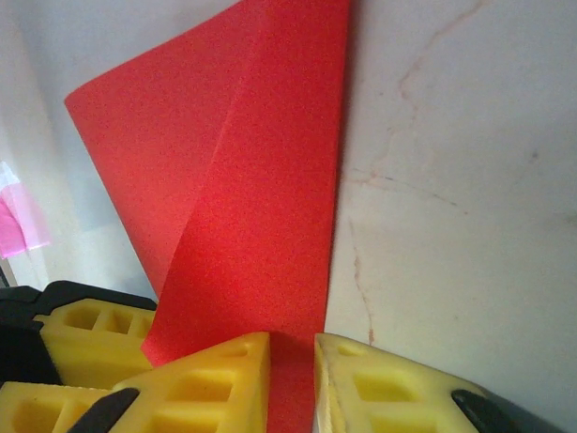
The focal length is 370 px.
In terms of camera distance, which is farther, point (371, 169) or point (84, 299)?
point (84, 299)

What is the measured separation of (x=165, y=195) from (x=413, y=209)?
2.99 inches

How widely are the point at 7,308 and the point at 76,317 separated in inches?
0.83

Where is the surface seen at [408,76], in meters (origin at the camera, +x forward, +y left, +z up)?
(0.056, -0.018, 0.021)

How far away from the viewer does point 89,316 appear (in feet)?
0.433

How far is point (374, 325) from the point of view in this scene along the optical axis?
7.7 cm

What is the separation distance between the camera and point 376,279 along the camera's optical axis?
7.3 centimetres

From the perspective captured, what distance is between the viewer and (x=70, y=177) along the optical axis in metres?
0.200

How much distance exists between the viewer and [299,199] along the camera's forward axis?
7.5cm

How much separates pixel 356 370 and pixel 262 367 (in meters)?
0.020

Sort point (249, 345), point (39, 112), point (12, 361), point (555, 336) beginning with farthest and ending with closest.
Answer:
point (39, 112), point (12, 361), point (249, 345), point (555, 336)

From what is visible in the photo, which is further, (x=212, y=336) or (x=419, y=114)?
(x=212, y=336)

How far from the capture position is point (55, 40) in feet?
0.504

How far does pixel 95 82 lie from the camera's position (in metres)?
0.121

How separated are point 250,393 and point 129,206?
0.293 feet

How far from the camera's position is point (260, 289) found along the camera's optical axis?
3.42 inches

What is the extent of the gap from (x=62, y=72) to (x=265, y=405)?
0.526 feet

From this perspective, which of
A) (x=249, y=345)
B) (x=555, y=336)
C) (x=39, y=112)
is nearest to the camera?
(x=555, y=336)

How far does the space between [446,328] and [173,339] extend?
80 mm

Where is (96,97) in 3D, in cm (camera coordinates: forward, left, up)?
(12.2, 6.4, 4.0)

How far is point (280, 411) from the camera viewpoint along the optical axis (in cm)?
9.7

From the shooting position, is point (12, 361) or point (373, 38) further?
point (12, 361)

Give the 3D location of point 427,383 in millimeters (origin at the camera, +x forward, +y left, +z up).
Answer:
(65, -25, -30)
